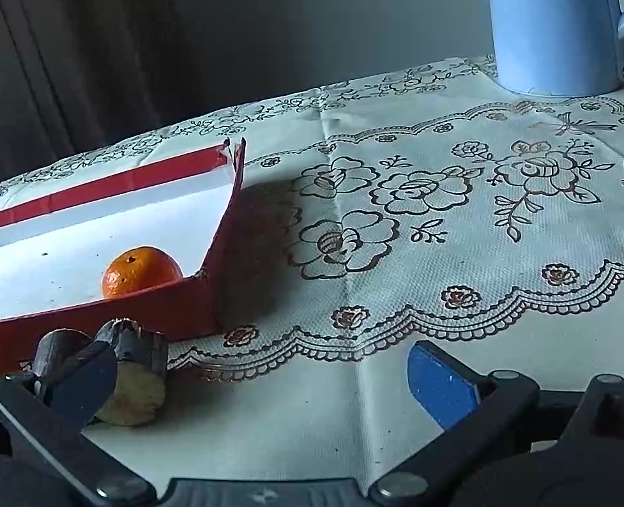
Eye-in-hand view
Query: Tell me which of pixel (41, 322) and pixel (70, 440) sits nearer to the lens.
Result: pixel (70, 440)
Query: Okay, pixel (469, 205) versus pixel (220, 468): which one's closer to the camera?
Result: pixel (220, 468)
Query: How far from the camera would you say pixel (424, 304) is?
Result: about 21.2 cm
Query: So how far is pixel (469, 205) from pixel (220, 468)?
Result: about 20.2 cm
